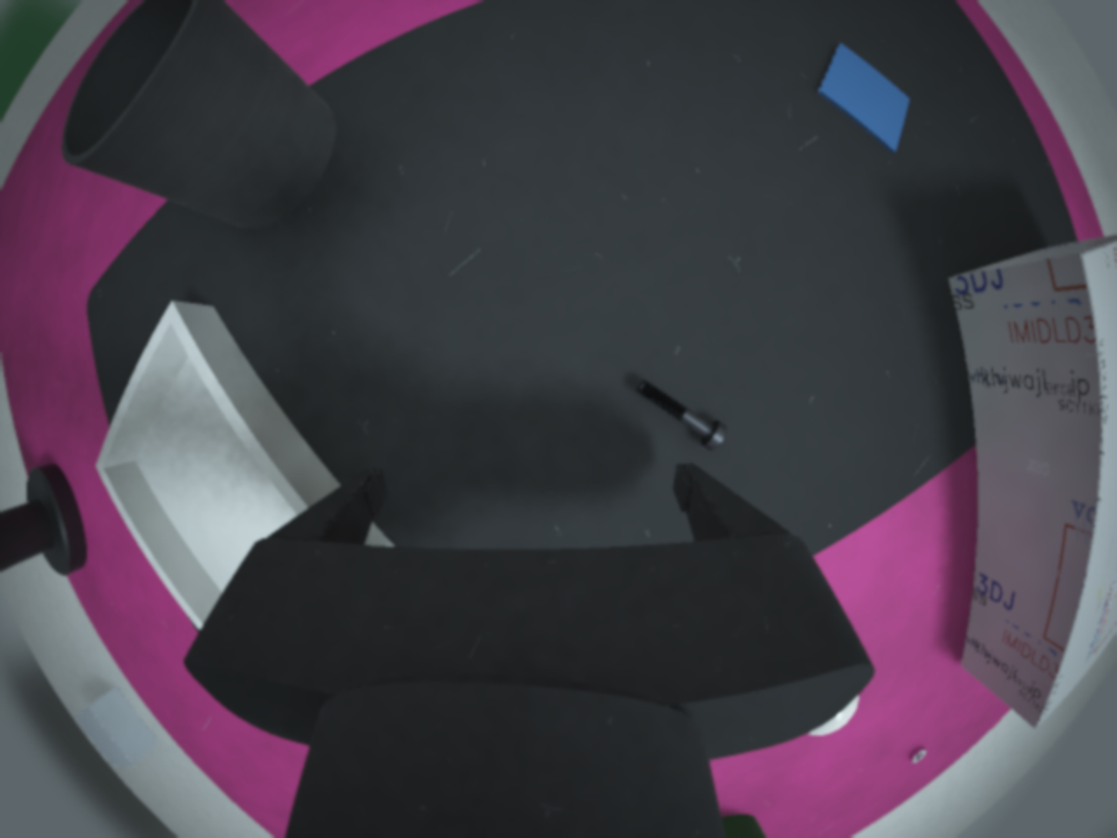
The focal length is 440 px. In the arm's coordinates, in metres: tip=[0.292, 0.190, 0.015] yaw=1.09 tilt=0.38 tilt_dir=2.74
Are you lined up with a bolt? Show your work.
Bolt: at (679, 412)
Where the gripper would land: (531, 468)
Error right in the picture ~ 0.056 m
Error up in the picture ~ 0.021 m
Picture right, in the arm's axes = (cos(yaw), sin(yaw)) = (cos(1.09), sin(1.09)) = (0.462, 0.887)
Picture up, in the arm's axes = (-sin(yaw), cos(yaw)) = (-0.887, 0.462)
Move = error right * picture right + error up * picture up = 0.056 * (0.462, 0.887) + 0.021 * (-0.887, 0.462) = (0.007, 0.059) m
Goal = tip + move = (0.292, 0.190) + (0.007, 0.059) = (0.299, 0.249) m
Distance to move = sqrt(0.007**2 + 0.059**2) = 0.059 m
Lined up (within 0.02 m)? 0.059 >= 0.02, so no
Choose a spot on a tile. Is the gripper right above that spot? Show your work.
Tile: at (864, 96)
Where the gripper would land: (531, 468)
Error right in the picture ~ 0.170 m
Error up in the picture ~ 0.181 m
Picture right, in the arm's axes = (cos(yaw), sin(yaw)) = (cos(1.09), sin(1.09)) = (0.462, 0.887)
Picture up, in the arm's axes = (-sin(yaw), cos(yaw)) = (-0.887, 0.462)
Move = error right * picture right + error up * picture up = 0.170 * (0.462, 0.887) + 0.181 * (-0.887, 0.462) = (-0.082, 0.234) m
Goal = tip + move = (0.292, 0.190) + (-0.082, 0.234) = (0.210, 0.424) m
Distance to move = sqrt((-0.082)**2 + 0.234**2) = 0.248 m
Lined up (within 0.02 m)? 0.248 >= 0.02, so no
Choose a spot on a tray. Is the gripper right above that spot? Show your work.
Tray: at (201, 460)
Where the gripper would land: (531, 468)
Error right in the picture ~ -0.168 m
Error up in the picture ~ 0.002 m
Picture right, in the arm's axes = (cos(yaw), sin(yaw)) = (cos(1.09), sin(1.09)) = (0.462, 0.887)
Picture up, in the arm's axes = (-sin(yaw), cos(yaw)) = (-0.887, 0.462)
Move = error right * picture right + error up * picture up = -0.168 * (0.462, 0.887) + 0.002 * (-0.887, 0.462) = (-0.079, -0.148) m
Goal = tip + move = (0.292, 0.190) + (-0.079, -0.148) = (0.213, 0.042) m
Distance to move = sqrt((-0.079)**2 + (-0.148)**2) = 0.168 m
Lined up (within 0.02 m)? 0.168 >= 0.02, so no
